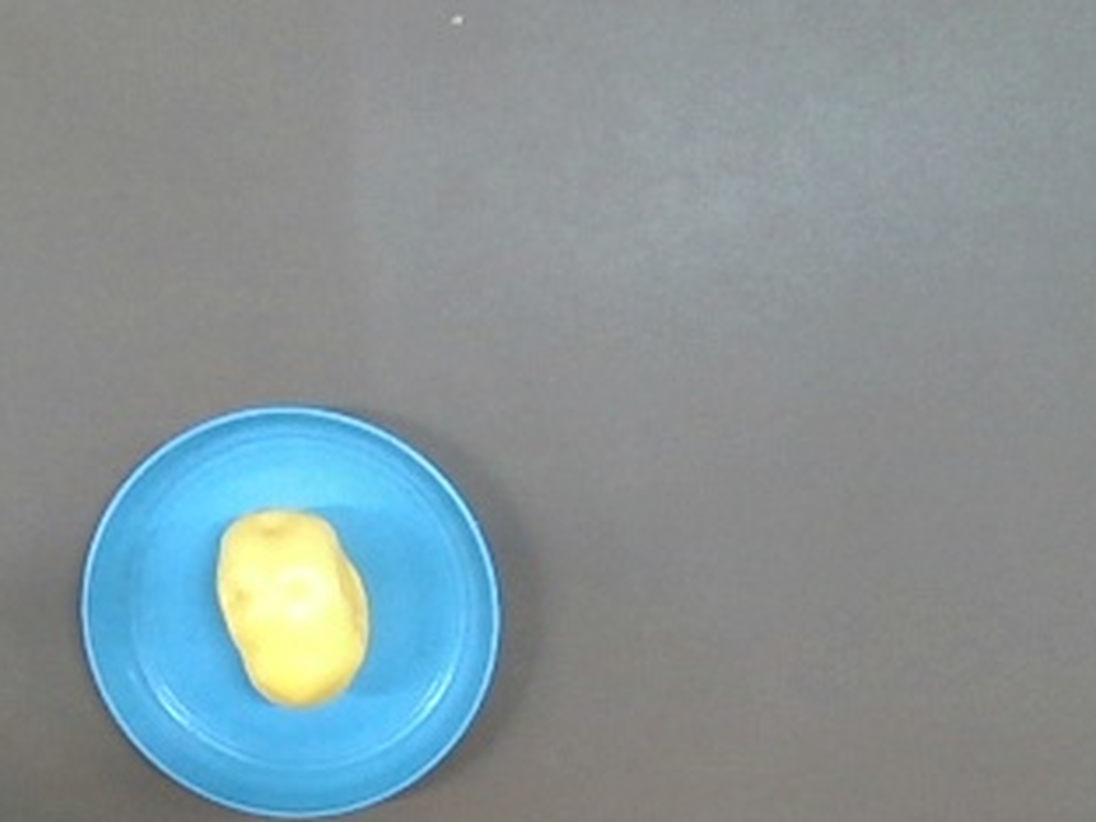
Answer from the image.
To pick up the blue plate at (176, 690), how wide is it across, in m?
0.196 m.
